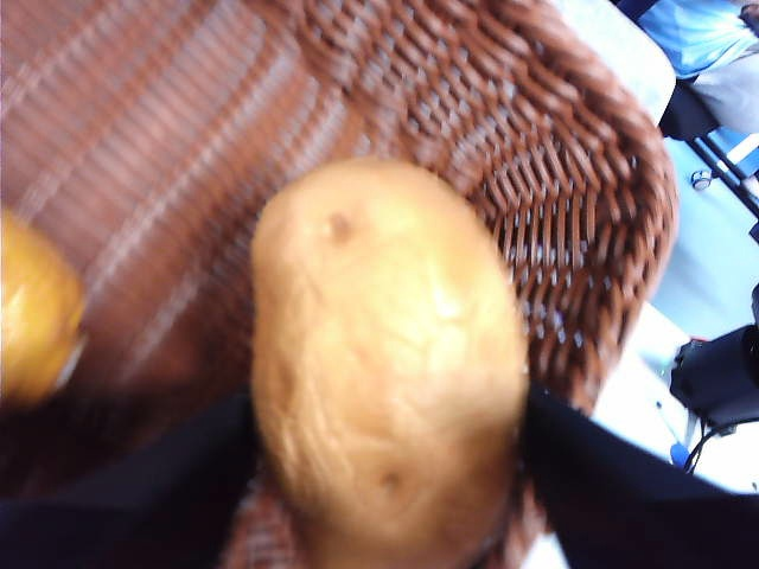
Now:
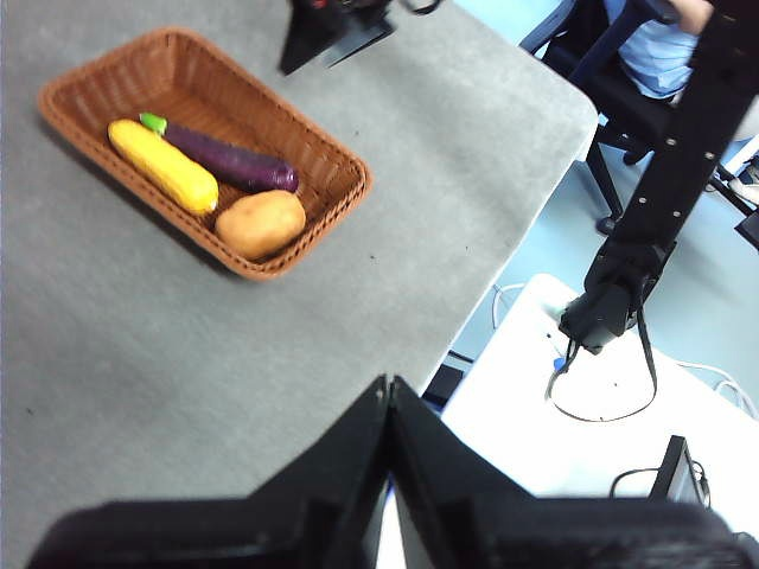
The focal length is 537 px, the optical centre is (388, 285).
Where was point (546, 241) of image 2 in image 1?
hidden
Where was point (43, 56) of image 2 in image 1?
out of view
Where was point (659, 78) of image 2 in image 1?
[685, 54]
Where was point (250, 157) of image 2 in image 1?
hidden
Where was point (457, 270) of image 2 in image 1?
hidden
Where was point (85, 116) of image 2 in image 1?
out of view
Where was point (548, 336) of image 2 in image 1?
[655, 405]
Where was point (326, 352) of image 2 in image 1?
hidden
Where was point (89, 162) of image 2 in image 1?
out of view
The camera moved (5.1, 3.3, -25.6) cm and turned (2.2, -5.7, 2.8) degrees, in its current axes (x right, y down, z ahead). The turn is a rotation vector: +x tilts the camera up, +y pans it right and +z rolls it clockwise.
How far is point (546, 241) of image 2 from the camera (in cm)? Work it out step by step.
Same point in image 1: hidden, so can't triangulate
Depth ≈ 182.0 cm
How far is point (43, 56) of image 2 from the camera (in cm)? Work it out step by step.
Same point in image 1: out of view, so can't triangulate
Depth ≈ 60.3 cm
